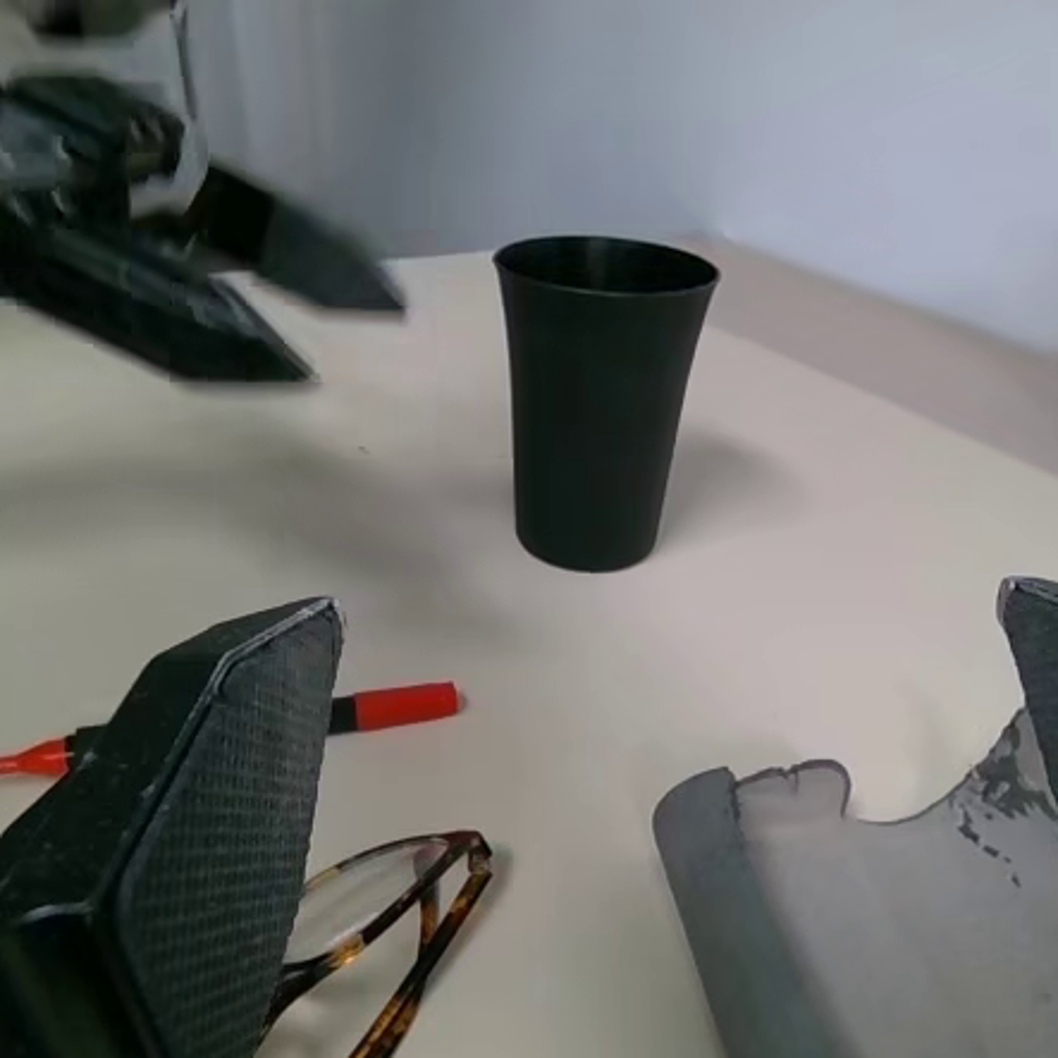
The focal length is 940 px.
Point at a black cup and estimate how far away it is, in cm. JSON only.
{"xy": [586, 476], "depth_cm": 35.9}
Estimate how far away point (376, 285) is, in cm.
29.1
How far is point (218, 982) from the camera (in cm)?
6.8
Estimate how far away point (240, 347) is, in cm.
20.8
